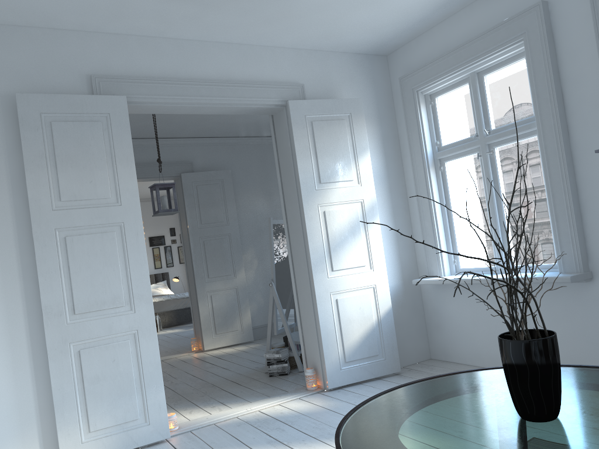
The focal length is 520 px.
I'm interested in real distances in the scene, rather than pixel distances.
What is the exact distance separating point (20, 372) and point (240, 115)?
12.7ft

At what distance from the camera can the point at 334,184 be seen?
426 centimetres

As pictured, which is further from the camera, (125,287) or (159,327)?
(159,327)

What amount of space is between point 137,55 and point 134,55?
0.02 meters

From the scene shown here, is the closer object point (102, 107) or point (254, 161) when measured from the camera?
point (102, 107)

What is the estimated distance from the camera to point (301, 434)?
10.7ft

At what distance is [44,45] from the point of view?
133 inches

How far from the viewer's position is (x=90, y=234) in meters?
3.35

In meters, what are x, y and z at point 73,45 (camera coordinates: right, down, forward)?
(-1.51, -1.26, 3.47)

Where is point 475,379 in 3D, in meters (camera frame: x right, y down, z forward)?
(0.75, 0.62, 2.20)

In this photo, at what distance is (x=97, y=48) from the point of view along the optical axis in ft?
11.6

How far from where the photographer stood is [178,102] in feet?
12.4

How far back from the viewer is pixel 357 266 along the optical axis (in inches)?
168

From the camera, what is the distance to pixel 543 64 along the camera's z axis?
3396 mm

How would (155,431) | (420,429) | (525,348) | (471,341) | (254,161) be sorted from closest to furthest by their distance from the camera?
(525,348) < (420,429) < (155,431) < (471,341) < (254,161)

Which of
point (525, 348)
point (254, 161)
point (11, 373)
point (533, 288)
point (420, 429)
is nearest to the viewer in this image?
point (525, 348)

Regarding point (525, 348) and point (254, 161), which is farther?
point (254, 161)

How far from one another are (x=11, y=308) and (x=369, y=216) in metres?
2.69

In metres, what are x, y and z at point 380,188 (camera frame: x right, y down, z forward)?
(0.72, -0.41, 4.62)

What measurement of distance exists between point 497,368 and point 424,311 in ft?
7.95

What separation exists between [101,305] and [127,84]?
152cm

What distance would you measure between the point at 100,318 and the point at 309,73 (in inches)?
101

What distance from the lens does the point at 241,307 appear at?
6.93 meters
